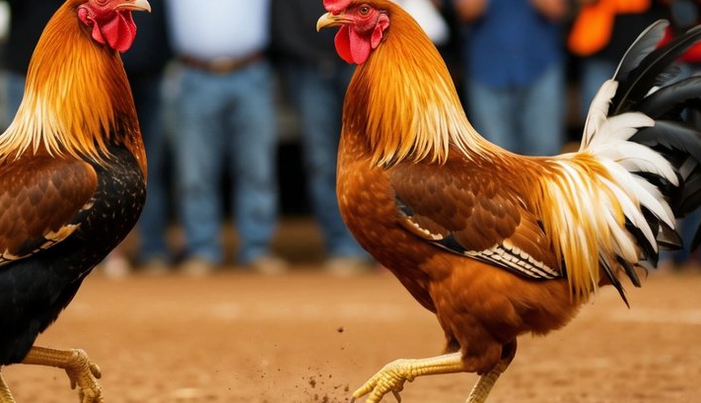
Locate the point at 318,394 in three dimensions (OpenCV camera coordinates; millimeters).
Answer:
(-151, 917, 7702)

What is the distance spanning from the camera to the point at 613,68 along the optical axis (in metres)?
11.7

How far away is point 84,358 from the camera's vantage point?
610cm

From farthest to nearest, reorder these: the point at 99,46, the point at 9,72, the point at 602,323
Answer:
the point at 9,72
the point at 602,323
the point at 99,46

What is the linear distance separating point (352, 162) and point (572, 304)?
975 millimetres

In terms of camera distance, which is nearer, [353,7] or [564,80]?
[353,7]

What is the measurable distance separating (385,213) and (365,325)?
12.5 ft

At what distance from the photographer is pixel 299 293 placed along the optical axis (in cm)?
1115

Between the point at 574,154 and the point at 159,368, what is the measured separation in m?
2.88

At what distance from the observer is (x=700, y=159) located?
6254 mm

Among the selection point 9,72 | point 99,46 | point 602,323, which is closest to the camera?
point 99,46

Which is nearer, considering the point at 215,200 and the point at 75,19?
the point at 75,19

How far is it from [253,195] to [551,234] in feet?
20.7

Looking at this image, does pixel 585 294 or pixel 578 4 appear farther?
pixel 578 4

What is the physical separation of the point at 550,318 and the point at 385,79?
1.09 m

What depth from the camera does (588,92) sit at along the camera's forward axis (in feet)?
39.1

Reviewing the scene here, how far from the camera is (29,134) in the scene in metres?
5.98

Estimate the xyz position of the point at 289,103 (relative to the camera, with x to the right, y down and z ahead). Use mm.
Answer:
(-507, -810, 13394)

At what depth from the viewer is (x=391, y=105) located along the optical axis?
6.08m

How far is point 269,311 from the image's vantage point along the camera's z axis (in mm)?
10276

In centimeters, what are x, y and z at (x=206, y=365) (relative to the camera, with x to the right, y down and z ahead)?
(-75, 86, 847)

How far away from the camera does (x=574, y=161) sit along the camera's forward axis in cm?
636

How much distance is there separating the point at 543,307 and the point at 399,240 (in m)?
0.58
